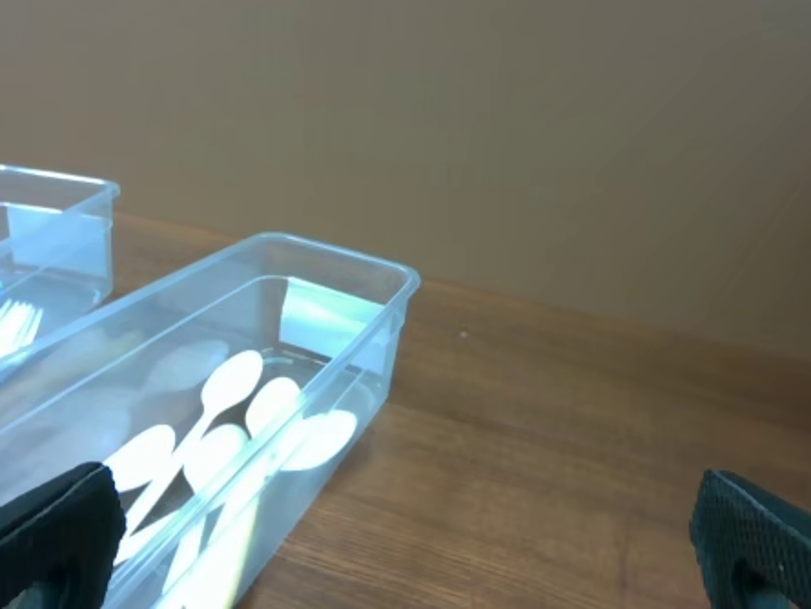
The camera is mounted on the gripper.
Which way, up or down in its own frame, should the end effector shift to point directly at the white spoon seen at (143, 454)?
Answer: down
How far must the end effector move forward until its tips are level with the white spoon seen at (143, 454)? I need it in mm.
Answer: 193 mm
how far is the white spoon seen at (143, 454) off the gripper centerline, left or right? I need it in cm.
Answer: 15.3 cm to the left
